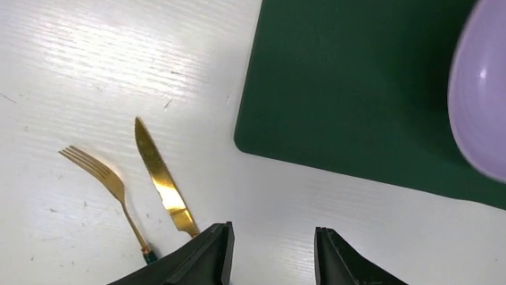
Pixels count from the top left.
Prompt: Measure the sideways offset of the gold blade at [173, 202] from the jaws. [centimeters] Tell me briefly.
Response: About 9.4 cm to the left, I think.

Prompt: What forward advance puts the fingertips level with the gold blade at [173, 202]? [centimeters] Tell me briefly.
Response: Approx. 10.9 cm.

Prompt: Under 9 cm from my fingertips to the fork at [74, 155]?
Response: no

